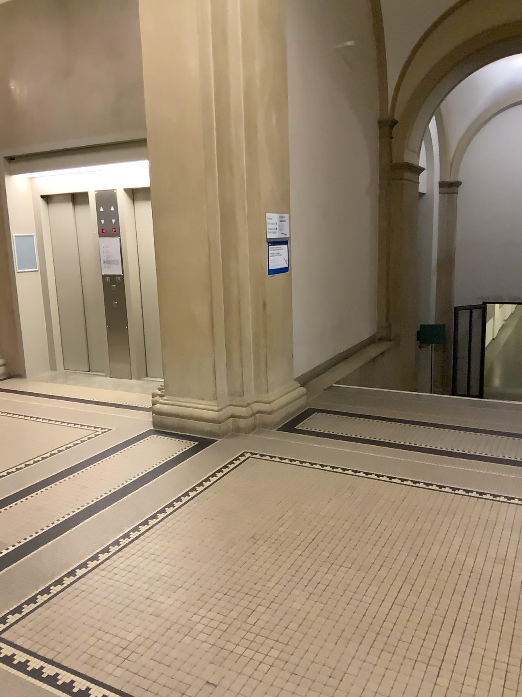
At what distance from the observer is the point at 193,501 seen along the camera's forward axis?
3.60m

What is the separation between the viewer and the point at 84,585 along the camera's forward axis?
2.74 metres

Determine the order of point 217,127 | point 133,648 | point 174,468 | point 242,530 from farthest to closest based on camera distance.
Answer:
point 217,127 > point 174,468 > point 242,530 > point 133,648

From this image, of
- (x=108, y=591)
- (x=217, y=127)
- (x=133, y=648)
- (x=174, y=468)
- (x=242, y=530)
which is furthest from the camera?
(x=217, y=127)

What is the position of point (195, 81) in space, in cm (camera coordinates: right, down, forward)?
(-49, -198, 443)

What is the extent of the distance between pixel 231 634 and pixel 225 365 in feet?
8.93

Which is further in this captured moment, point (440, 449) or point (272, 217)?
point (272, 217)

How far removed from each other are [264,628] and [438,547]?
3.52 feet

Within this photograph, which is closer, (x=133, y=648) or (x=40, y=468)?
(x=133, y=648)

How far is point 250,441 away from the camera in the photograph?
4617 mm

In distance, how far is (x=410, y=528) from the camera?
3.17 m

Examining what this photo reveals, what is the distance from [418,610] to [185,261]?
10.2 ft

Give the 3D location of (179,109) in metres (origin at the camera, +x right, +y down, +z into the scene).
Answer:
(-0.62, -1.78, 4.43)

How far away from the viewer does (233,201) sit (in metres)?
4.68

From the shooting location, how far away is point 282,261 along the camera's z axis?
497cm

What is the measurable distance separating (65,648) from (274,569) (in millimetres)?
999

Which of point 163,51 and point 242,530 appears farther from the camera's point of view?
point 163,51

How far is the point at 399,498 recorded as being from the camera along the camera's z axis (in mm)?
3541

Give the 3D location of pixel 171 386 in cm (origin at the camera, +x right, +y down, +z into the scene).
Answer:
(-76, 39, 494)

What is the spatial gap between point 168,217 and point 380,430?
242cm

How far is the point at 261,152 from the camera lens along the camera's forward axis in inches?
188

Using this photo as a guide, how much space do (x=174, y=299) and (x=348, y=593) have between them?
9.23 feet

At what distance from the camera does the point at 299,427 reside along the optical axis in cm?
484
